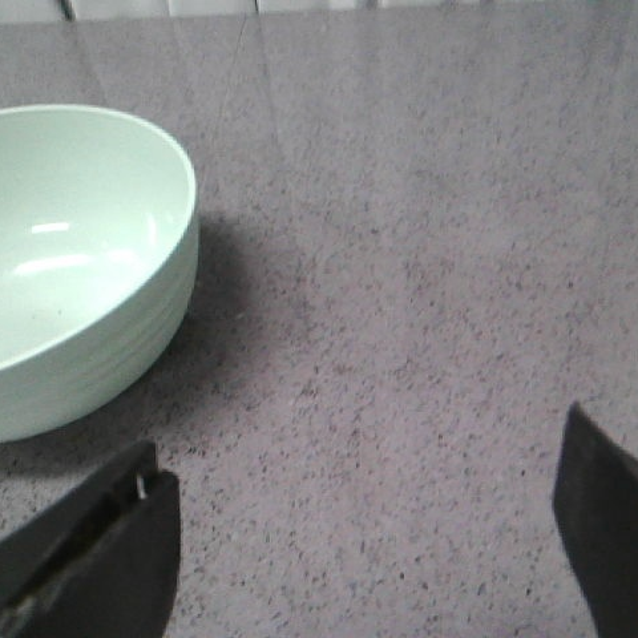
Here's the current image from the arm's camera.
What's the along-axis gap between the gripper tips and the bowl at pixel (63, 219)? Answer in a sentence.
In the pointing direction, the distance still to close between the jaws and the bowl is 0.29 m.
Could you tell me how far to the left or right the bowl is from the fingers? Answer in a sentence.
Compared with the fingertips, the bowl sits off to the side by 0.18 m left.
